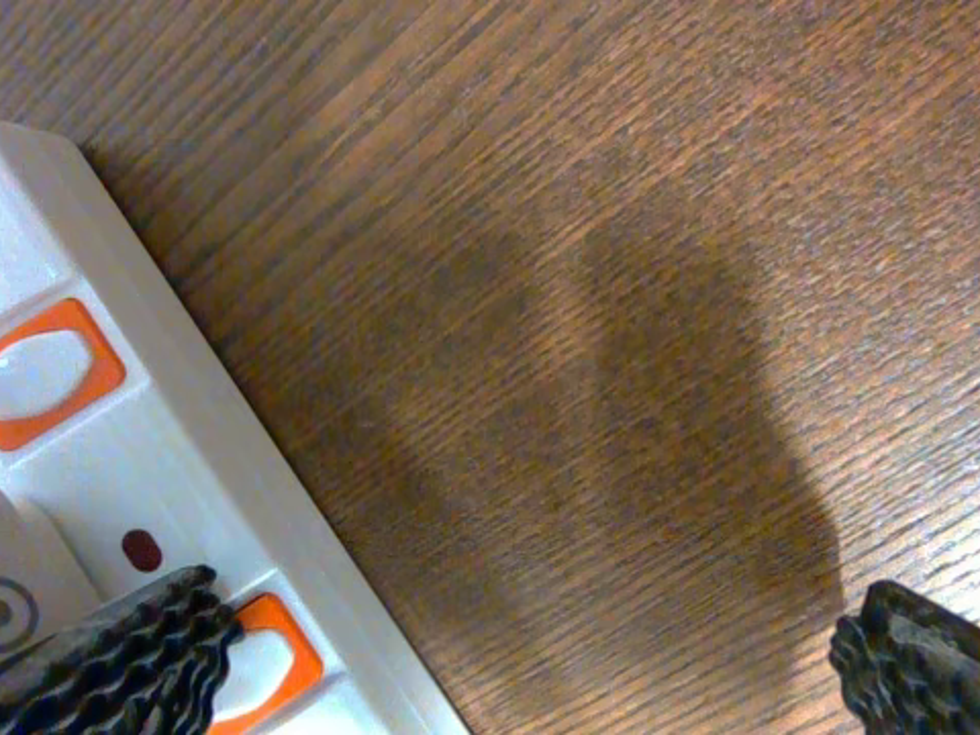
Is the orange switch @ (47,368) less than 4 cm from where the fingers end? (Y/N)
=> N
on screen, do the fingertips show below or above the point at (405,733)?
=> above
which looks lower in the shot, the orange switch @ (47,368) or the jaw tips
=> the jaw tips
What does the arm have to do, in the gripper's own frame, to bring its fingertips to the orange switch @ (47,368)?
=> left: 7.6 cm / up: 2.9 cm / forward: 1.9 cm
